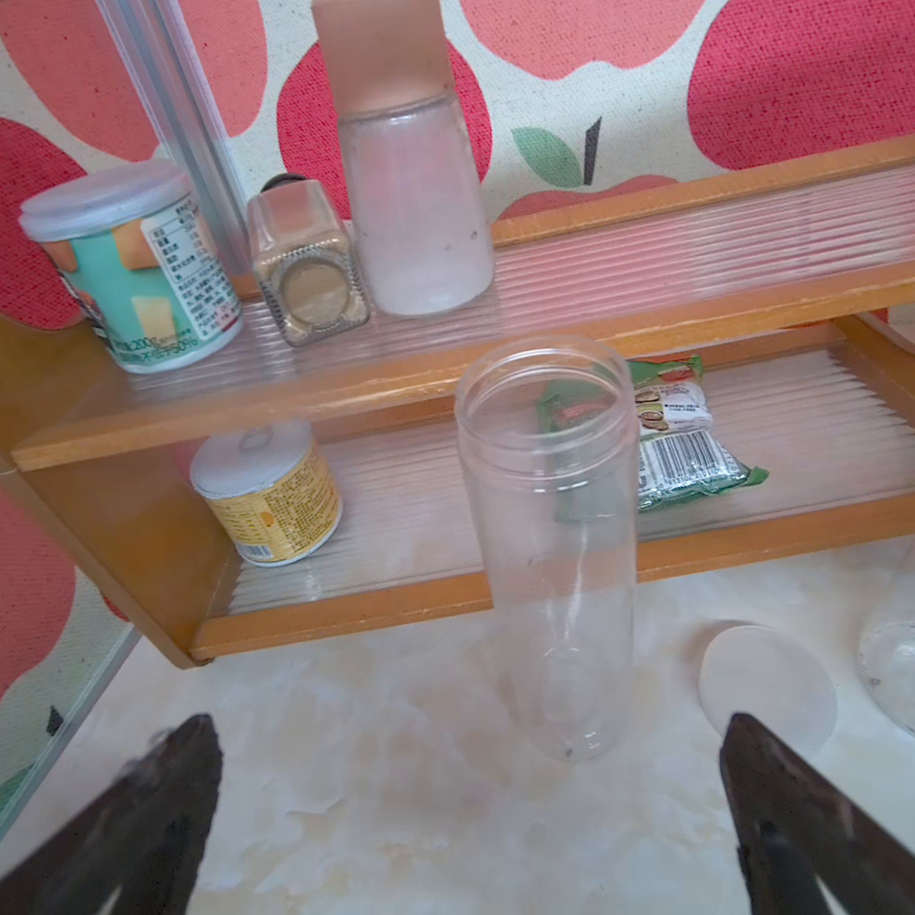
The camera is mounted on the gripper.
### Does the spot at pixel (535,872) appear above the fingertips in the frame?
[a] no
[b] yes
a

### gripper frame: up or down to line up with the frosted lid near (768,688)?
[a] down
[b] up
a

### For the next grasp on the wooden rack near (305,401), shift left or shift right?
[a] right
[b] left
b

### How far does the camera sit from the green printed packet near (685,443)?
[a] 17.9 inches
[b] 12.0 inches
b

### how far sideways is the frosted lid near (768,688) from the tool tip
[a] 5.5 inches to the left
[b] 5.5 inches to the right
b

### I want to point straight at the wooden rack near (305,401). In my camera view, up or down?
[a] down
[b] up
b

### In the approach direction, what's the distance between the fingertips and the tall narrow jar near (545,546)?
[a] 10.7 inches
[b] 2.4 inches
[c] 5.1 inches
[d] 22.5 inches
b

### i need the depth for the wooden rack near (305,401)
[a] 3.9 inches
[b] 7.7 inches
b

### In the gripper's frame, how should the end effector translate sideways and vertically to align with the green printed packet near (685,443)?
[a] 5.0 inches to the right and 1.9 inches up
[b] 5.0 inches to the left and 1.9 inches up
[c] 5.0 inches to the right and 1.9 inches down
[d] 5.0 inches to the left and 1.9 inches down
c

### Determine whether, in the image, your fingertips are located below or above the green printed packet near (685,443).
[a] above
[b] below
b

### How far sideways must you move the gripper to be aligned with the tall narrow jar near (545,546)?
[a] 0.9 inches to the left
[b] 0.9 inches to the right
b

